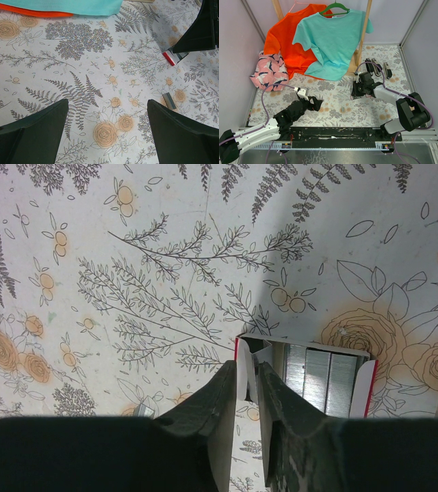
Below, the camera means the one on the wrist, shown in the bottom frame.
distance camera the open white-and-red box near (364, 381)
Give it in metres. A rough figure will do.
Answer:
0.14 metres
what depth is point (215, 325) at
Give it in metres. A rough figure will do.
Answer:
0.17 metres
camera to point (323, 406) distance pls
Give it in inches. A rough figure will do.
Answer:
6 inches
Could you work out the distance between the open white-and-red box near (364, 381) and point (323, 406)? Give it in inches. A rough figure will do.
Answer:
1 inch
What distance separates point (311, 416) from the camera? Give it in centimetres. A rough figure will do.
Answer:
8 centimetres
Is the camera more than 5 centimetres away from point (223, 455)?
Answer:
Yes
